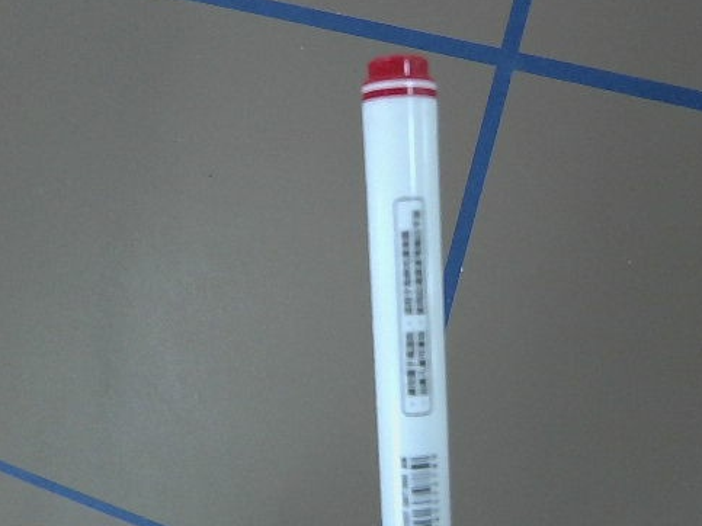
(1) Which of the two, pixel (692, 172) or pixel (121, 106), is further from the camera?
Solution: Pixel (121, 106).
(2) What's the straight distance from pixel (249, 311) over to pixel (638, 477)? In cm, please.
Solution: 27.4 cm.
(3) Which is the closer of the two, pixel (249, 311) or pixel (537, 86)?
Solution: Pixel (537, 86).
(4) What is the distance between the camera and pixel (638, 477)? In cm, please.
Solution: 41.9 cm.
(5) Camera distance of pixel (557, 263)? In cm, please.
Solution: 40.1 cm.
